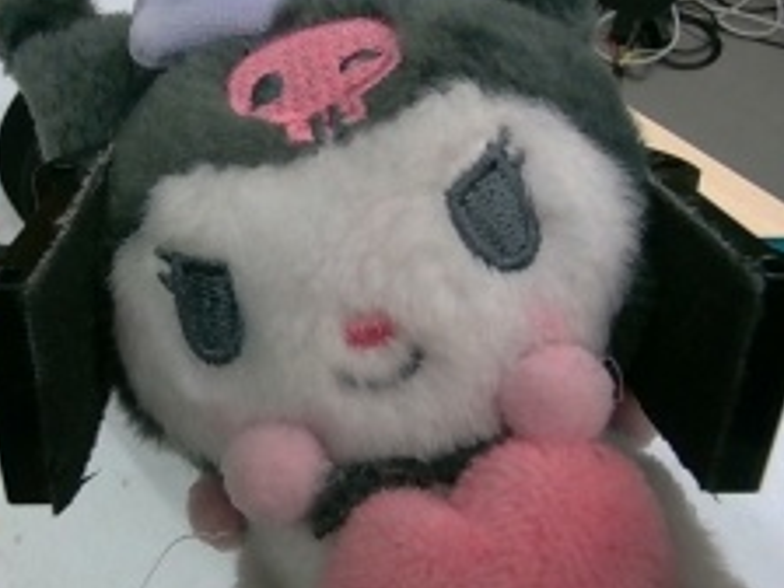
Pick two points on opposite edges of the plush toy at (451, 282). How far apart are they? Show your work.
True span ~ 6.6 cm
Endpoints: (120, 391), (642, 221)
Span in pixels = sqrt((642 - 120)**2 + (391 - 221)**2) = 549 px
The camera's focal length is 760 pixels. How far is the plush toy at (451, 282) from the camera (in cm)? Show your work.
Depth = focal length * true span / span in pixels = 760 * 6.6 / 549 = 9.1 cm
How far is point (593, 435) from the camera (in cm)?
7.7
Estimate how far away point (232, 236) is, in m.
0.083
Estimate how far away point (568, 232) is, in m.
0.083
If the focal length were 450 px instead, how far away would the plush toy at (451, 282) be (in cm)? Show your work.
Depth = focal length * true span / span in pixels = 450 * 6.6 / 549 = 5.4 cm
